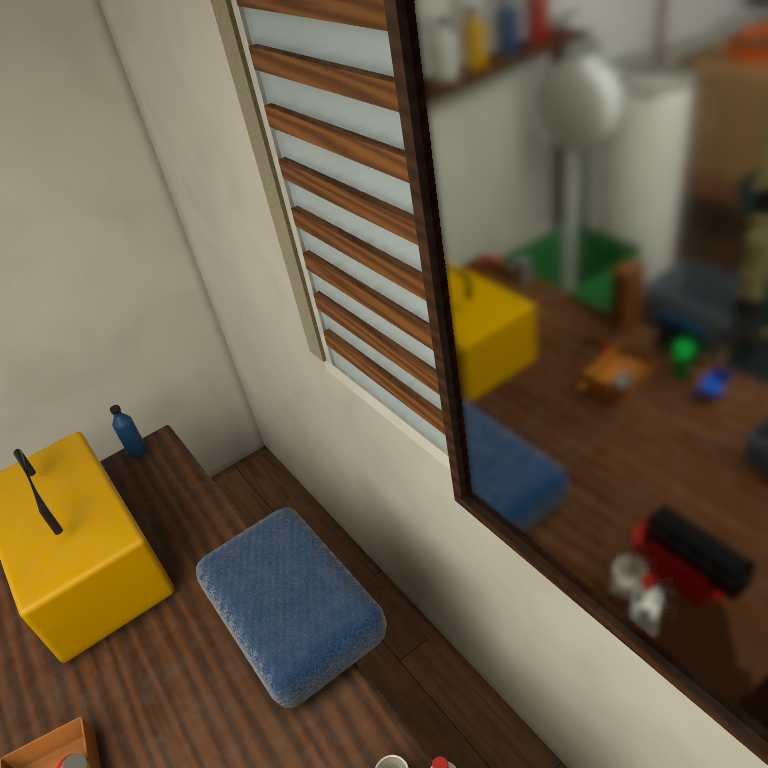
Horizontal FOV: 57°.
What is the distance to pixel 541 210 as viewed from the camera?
2.770 ft

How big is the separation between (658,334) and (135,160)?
7.770ft

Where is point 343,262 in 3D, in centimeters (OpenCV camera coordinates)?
(-9.9, -29.6, 170.8)

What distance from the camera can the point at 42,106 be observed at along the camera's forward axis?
7.821ft

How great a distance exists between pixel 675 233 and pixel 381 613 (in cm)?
134.3

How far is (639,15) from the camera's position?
0.620 metres

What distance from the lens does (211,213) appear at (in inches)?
97.43

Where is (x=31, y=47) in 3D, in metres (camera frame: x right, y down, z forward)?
(-1.151, -1.099, 2.291)

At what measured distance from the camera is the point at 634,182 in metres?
0.712

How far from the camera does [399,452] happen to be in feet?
6.921

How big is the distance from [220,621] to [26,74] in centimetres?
186.9

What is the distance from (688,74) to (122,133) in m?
2.403

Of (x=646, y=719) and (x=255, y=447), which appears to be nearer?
(x=646, y=719)

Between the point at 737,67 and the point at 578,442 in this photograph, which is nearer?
the point at 737,67

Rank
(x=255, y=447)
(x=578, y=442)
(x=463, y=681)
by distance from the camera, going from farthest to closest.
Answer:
(x=255, y=447) → (x=463, y=681) → (x=578, y=442)

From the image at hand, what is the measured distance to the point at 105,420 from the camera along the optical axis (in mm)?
3054

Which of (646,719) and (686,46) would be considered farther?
(646,719)

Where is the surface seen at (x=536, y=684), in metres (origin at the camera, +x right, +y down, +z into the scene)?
(0.461, 0.908, 2.121)

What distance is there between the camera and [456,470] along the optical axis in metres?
1.382

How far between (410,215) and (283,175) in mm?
495

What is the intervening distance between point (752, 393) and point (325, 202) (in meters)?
1.129

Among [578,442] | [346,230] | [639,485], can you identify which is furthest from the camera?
[346,230]

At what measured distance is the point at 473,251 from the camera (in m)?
1.000
